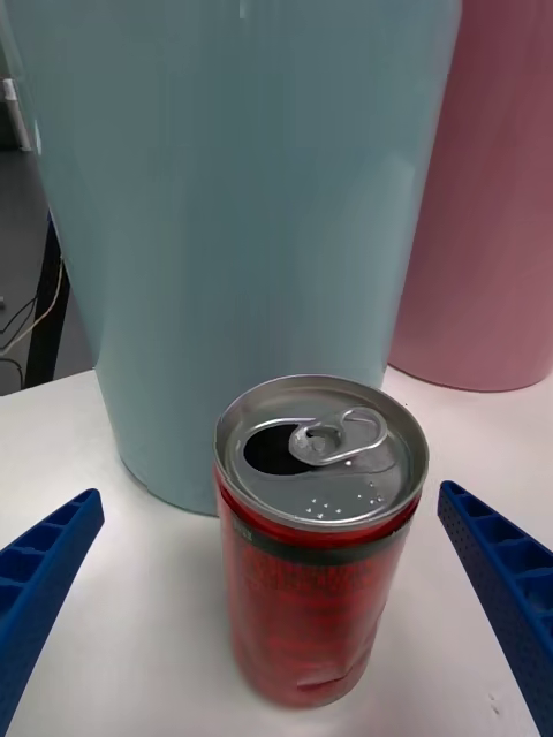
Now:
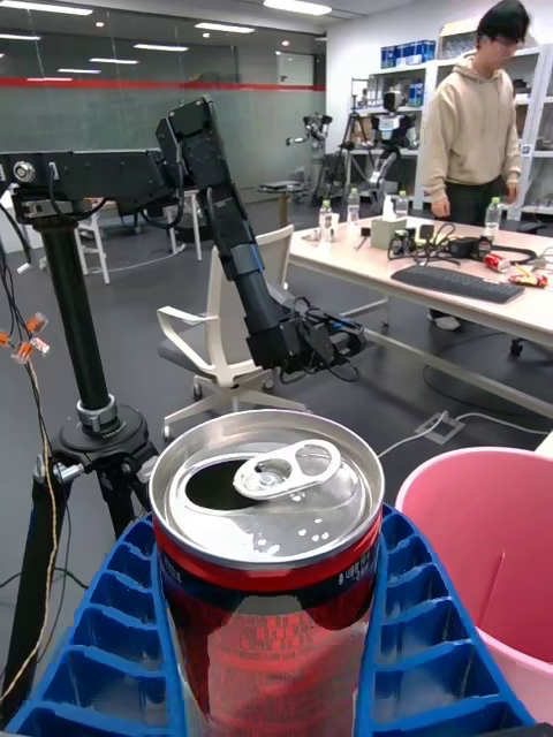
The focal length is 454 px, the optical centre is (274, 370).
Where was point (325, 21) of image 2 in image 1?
out of view
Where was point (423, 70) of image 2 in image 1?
out of view
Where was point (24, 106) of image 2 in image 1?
out of view
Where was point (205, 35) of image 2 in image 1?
out of view
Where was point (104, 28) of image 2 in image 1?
out of view
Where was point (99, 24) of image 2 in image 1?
out of view
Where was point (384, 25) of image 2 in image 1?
out of view
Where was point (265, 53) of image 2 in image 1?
out of view
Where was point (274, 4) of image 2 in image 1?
out of view
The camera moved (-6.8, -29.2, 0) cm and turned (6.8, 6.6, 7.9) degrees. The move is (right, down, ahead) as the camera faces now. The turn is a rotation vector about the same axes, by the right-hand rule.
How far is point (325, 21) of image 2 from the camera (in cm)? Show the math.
Same point in image 1: out of view, so can't triangulate
Depth by eye ~ 685.5 cm
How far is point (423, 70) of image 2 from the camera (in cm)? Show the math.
Same point in image 1: out of view, so can't triangulate
Depth by eye ~ 619.3 cm
